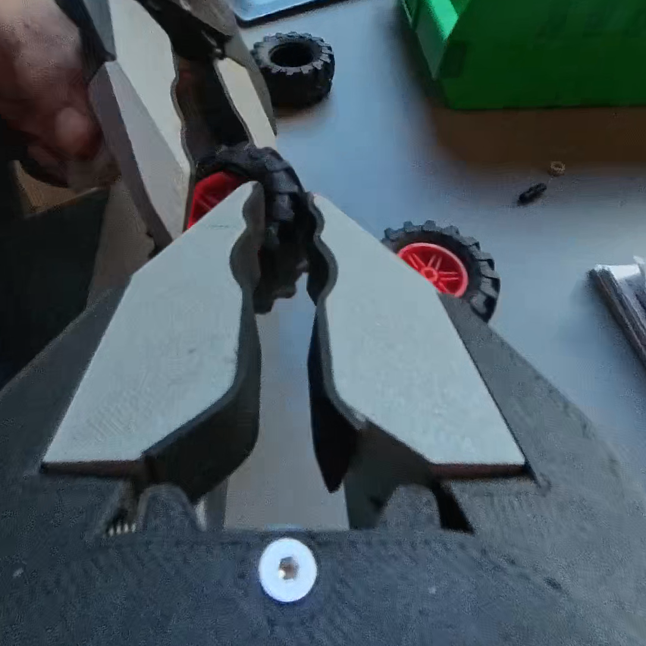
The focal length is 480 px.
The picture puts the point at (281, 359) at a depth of eight inches.
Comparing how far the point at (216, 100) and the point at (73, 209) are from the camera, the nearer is the point at (216, 100).
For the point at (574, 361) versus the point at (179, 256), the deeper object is the point at (574, 361).
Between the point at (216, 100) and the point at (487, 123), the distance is seven inches.
